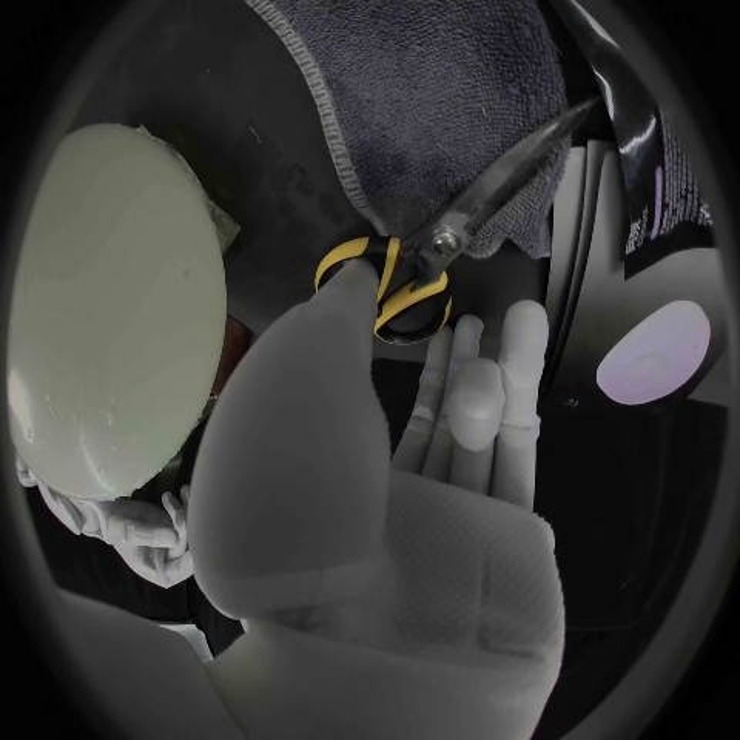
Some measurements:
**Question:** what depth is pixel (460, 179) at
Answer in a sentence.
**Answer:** The depth of pixel (460, 179) is 5.7 centimeters.

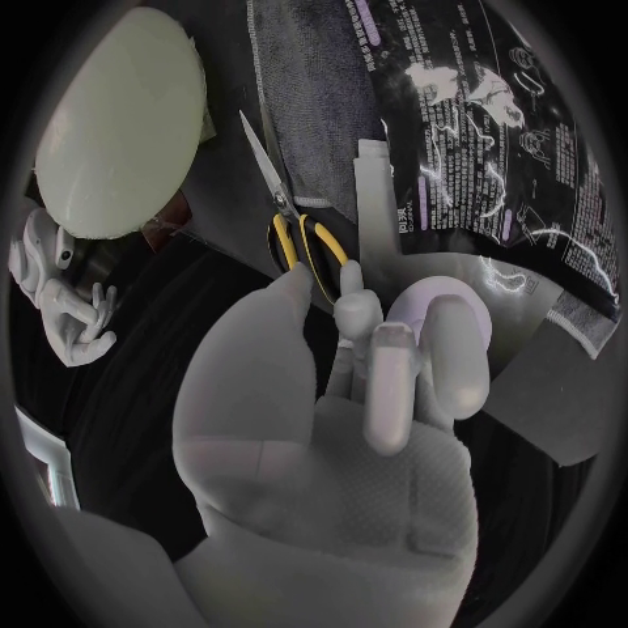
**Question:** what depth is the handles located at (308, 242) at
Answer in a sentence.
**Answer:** The depth of the handles located at (308, 242) is 16.0 centimeters.

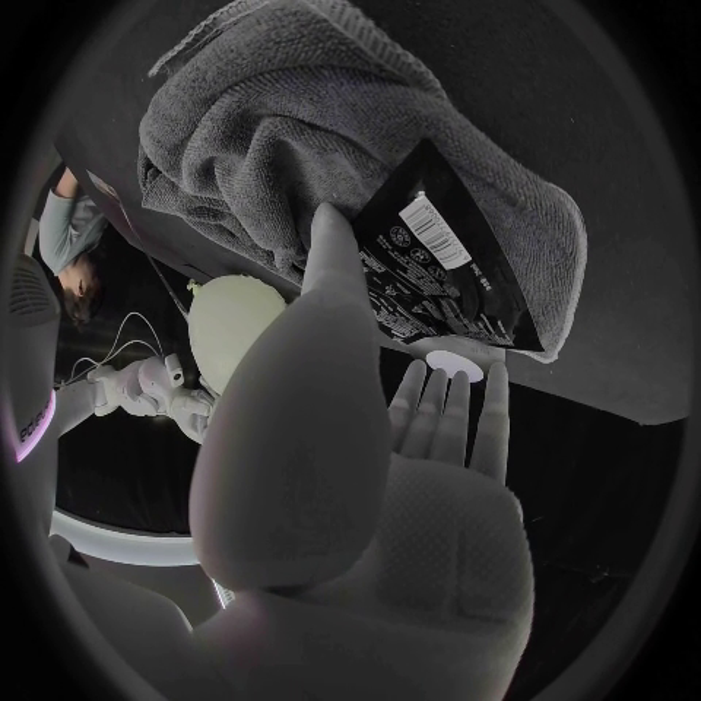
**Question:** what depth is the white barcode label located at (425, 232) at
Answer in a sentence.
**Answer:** The depth of the white barcode label located at (425, 232) is 7.5 centimeters.

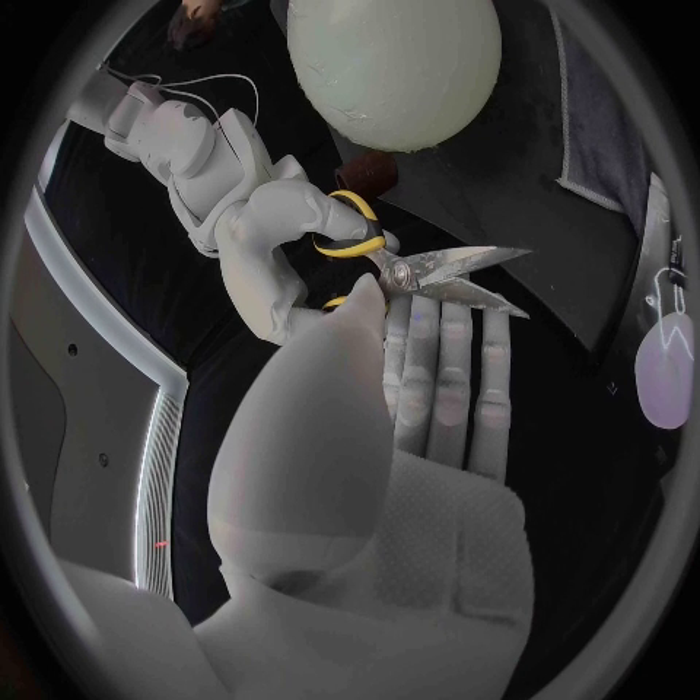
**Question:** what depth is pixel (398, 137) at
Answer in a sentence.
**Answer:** The depth of pixel (398, 137) is 11.5 centimeters.

